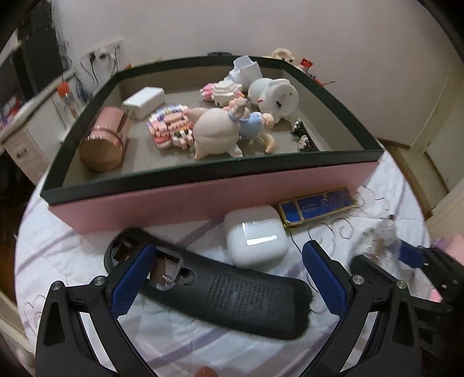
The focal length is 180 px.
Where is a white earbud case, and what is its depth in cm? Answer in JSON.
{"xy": [255, 242], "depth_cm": 11.0}
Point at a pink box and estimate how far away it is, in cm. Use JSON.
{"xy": [203, 199], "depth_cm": 11.0}
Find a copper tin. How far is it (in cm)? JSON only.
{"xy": [103, 139], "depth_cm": 12.2}
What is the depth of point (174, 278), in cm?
9.8
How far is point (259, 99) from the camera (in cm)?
18.3
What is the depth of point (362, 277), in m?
0.061
